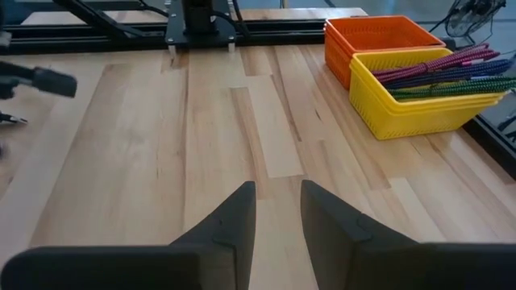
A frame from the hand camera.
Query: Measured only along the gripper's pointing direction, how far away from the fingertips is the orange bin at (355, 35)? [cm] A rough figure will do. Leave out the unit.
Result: 40
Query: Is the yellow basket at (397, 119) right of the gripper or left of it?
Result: right
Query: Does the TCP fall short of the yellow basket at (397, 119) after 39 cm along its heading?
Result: no
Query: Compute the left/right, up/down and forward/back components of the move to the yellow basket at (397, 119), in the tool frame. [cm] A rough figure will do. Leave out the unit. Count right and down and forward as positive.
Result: 15, 2, 20
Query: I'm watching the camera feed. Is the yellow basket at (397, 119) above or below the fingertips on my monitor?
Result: above
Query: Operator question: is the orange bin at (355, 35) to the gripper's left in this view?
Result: no
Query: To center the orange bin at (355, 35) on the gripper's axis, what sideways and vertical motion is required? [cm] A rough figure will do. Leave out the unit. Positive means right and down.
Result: 16, -8
